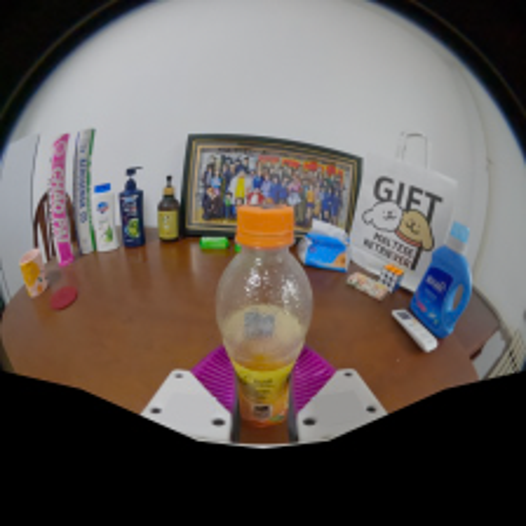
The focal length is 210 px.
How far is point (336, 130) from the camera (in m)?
0.634
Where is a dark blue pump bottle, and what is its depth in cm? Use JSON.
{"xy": [130, 200], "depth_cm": 47.8}
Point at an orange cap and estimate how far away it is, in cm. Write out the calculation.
Pixel: (266, 226)
Endpoints: (264, 205), (264, 247)
Size in the image = 247 − 205 = 42 px
Real size ≈ 1.8 cm
Depth = focal length × real size ÷ size in the image = 210 × 1.8 ÷ 42 = 9.0 cm
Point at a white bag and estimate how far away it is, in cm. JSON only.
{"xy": [405, 210], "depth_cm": 46.0}
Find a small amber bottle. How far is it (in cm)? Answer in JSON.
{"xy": [167, 210], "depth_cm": 55.1}
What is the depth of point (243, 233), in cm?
8.7
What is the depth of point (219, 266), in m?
0.499
